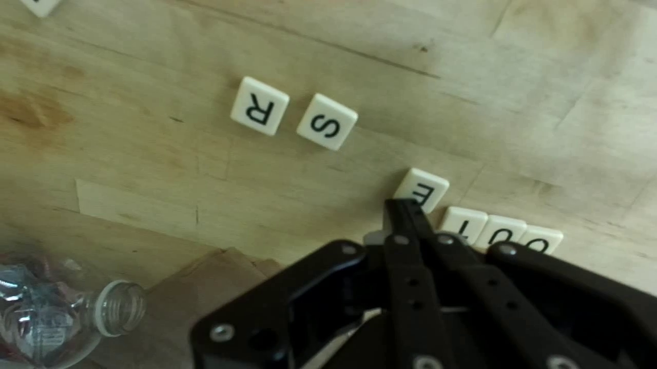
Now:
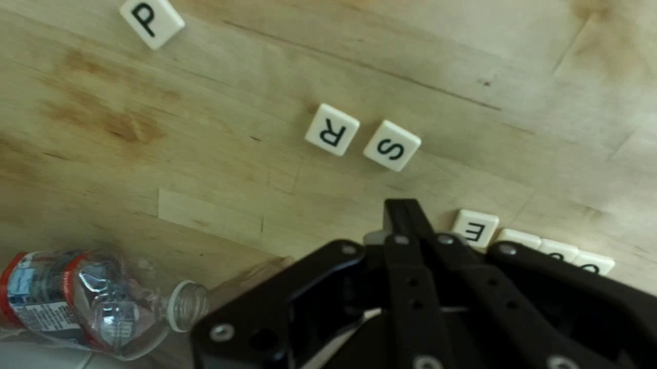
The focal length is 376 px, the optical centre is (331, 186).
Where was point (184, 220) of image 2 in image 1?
[109, 214]
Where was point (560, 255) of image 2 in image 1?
[509, 231]
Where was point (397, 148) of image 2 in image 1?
[332, 125]
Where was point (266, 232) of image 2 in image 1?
[202, 223]
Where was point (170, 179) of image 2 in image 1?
[87, 169]
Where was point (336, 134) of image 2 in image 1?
[265, 111]
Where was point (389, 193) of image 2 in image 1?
[330, 174]
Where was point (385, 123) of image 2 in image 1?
[317, 97]
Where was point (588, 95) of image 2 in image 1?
[530, 59]
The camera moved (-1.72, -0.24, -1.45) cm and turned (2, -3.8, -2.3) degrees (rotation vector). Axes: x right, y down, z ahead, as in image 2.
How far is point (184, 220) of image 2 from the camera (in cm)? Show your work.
In image 1: (109, 214)
Lens distortion: small
Without the rotation = (109, 214) rotated by (-2, 3.8, 2.3) degrees = (140, 218)
Disparity in x = 140 - 184 = -44 px
Pixels from centre = 140 - 331 = -191 px
Depth = (focal length * move right - pixels from centre * move ahead) / disparity = (376 * (-1.72) - (-191) * (-1.45)) / (-44) = (-646.72 - 276.95) / (-44) = -923.67 / (-44) = 21.0 cm
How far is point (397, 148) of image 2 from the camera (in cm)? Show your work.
In image 1: (332, 125)
Lens distortion: small
Without the rotation = (332, 125) rotated by (-2, 3.8, 2.3) degrees = (359, 139)
Disparity in x = 359 - 397 = -38 px
Pixels from centre = 359 - 331 = 28 px
Depth = (focal length * move right - pixels from centre * move ahead) / disparity = (376 * (-1.72) - 28 * (-1.45)) / (-38) = (-646.72 - (-40.6)) / (-38) = -606.12 / (-38) = 16.0 cm
